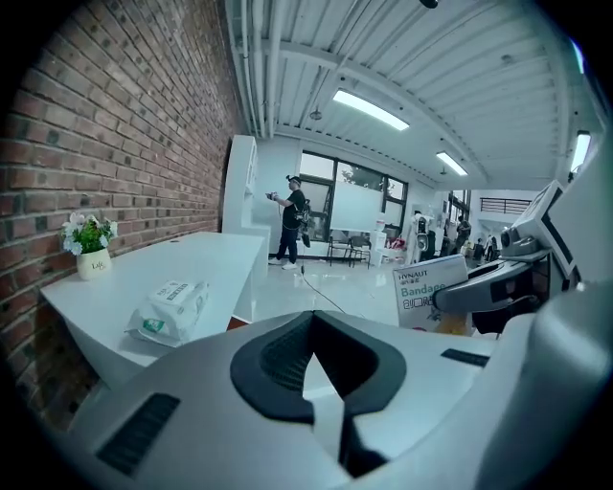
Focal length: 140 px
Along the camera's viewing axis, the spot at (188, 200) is 88.7 cm out.
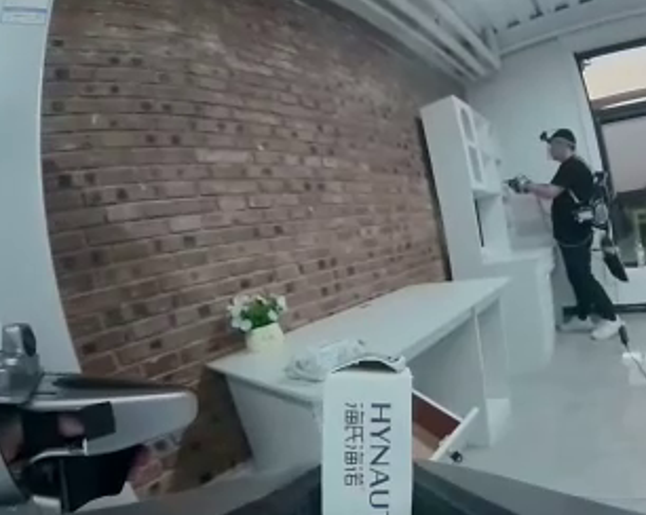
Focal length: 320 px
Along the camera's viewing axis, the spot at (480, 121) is 221.4 cm out.
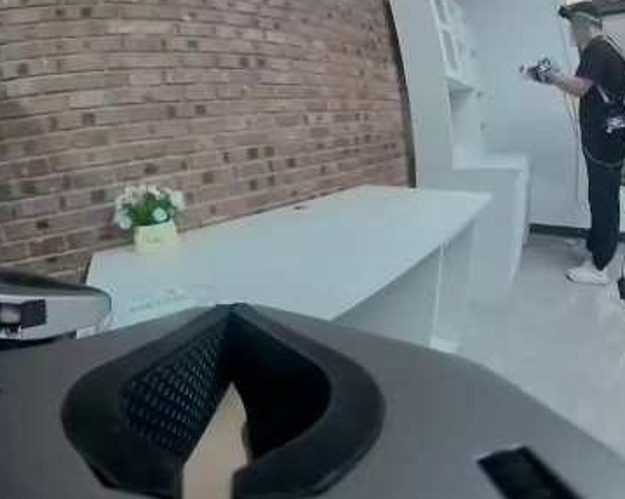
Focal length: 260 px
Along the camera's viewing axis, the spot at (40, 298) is 12.5 cm out.
